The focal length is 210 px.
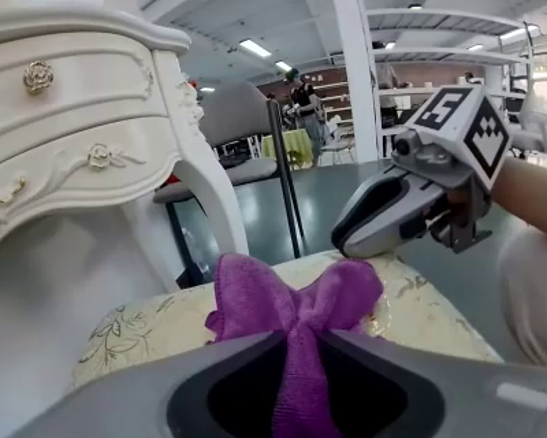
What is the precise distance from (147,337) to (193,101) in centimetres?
38.9

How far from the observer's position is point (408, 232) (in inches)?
6.03

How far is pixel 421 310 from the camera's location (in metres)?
0.108

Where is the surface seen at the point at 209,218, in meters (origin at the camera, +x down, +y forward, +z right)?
(-0.002, 0.442, -0.137)

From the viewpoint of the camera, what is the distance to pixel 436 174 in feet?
0.468

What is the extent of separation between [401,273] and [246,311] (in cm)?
12.2

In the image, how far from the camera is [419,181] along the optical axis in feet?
0.516

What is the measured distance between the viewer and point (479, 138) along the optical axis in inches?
4.37

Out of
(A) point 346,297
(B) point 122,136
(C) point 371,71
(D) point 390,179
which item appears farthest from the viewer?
(C) point 371,71

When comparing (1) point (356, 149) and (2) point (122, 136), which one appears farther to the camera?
(1) point (356, 149)

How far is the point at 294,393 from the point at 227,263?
0.087 metres

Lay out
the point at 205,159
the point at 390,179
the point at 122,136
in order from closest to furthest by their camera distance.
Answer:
the point at 390,179 → the point at 122,136 → the point at 205,159

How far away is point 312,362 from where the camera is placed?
0.289 ft

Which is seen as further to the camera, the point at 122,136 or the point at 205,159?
the point at 205,159

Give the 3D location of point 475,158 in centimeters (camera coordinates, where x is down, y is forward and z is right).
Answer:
(-5.1, 11.4, 15.5)

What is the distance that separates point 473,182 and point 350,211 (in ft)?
0.380

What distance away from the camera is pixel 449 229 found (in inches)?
6.33

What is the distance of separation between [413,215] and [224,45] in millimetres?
4966

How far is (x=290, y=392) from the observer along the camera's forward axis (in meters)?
0.081

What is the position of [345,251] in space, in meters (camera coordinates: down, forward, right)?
(0.029, 0.175, 0.064)

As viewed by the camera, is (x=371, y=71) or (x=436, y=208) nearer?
(x=436, y=208)

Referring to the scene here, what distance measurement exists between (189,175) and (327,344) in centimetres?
38.0

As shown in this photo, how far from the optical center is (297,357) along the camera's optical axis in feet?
0.295
